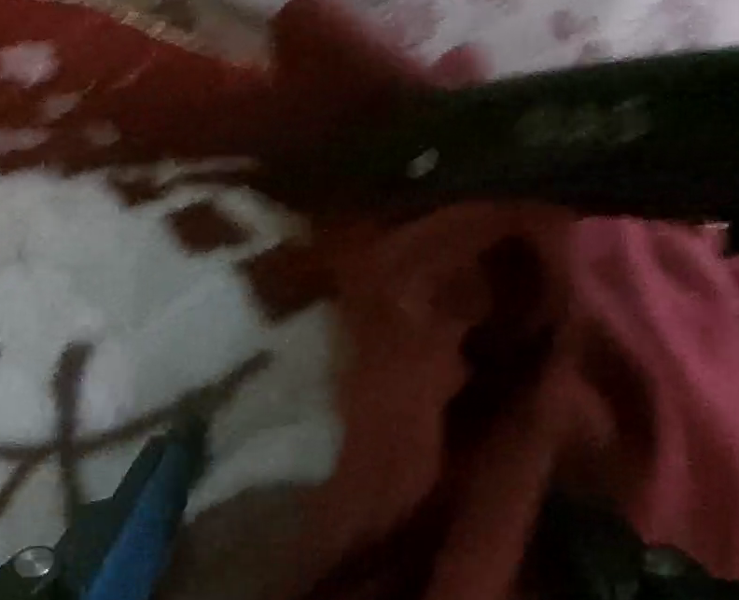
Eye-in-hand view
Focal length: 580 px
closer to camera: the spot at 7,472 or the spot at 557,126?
The spot at 557,126.

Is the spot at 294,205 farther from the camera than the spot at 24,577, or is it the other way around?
The spot at 294,205.

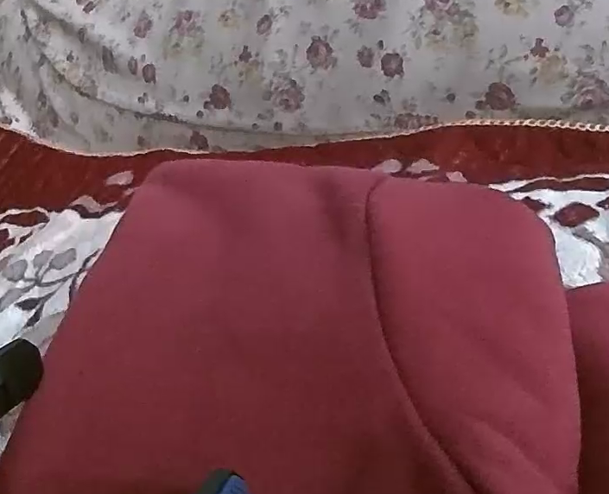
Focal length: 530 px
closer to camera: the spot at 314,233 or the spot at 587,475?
The spot at 587,475.

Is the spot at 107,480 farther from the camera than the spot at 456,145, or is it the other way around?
The spot at 456,145.

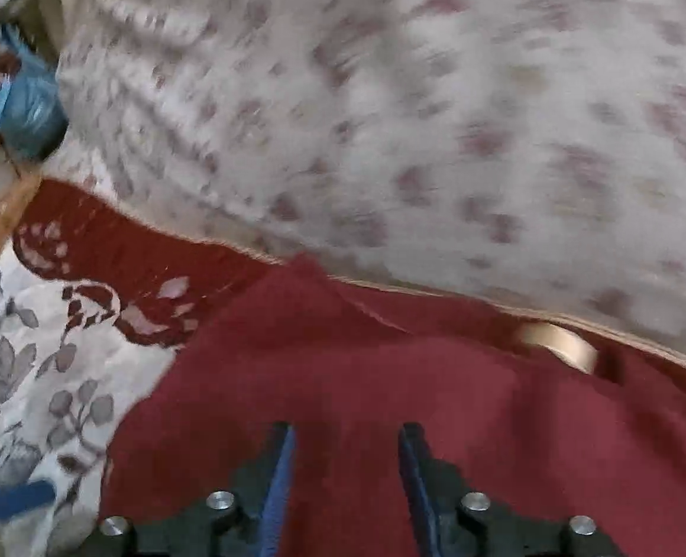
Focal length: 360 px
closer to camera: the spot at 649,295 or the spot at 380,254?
The spot at 649,295.

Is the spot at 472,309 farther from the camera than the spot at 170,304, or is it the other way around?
The spot at 170,304.

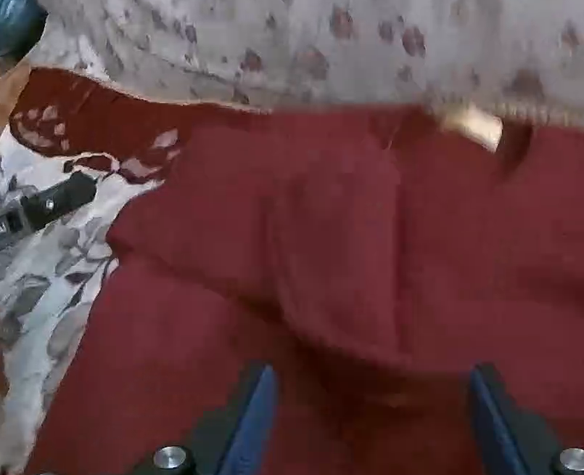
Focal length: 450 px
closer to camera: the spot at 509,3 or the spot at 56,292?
The spot at 509,3.

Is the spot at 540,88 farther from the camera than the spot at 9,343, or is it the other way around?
The spot at 9,343.

